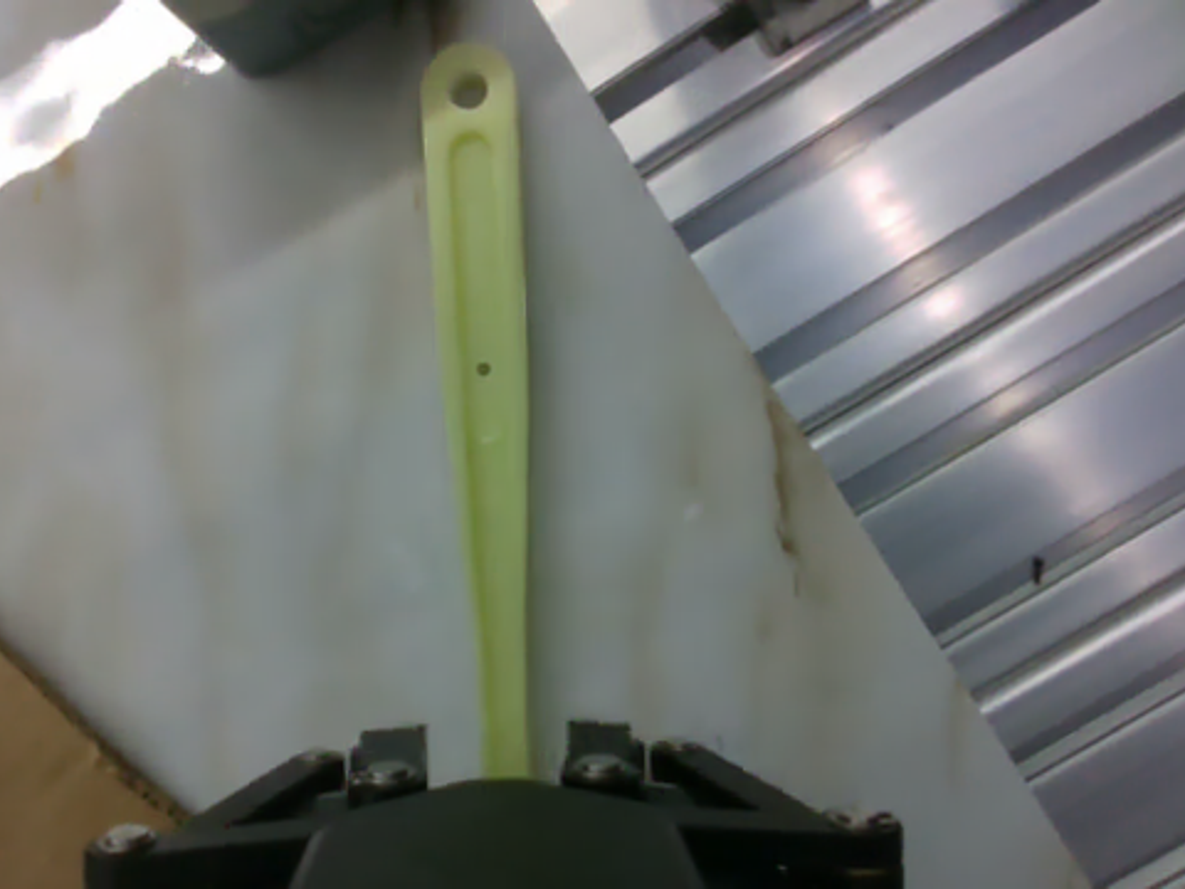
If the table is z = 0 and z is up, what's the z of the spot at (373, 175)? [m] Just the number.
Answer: 0.000
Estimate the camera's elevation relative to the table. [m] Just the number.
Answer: 0.291
